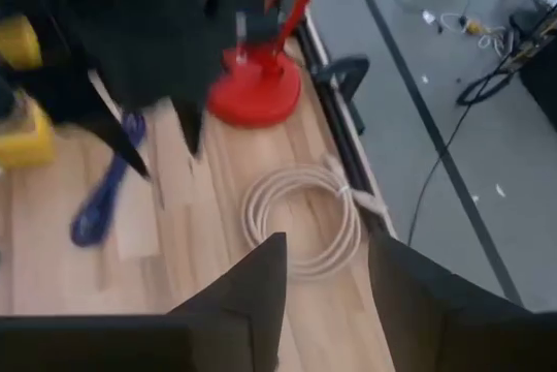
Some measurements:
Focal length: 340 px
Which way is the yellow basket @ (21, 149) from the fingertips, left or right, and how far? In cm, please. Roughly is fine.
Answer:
Left: 28 cm
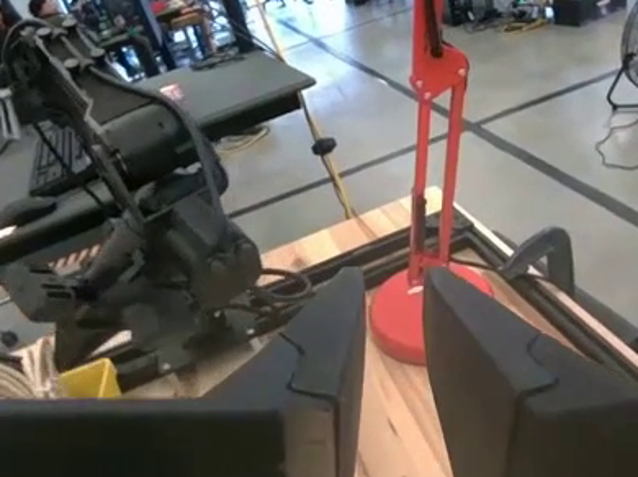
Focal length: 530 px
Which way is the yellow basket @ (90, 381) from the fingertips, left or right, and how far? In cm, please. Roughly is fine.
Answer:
Left: 23 cm
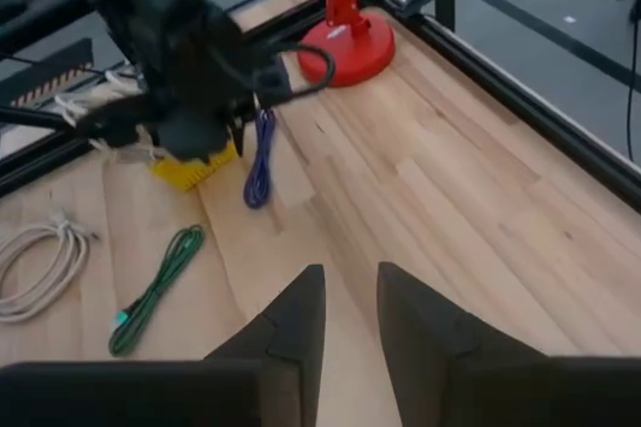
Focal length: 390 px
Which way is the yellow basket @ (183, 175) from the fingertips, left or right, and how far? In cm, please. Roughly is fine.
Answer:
Left: 18 cm
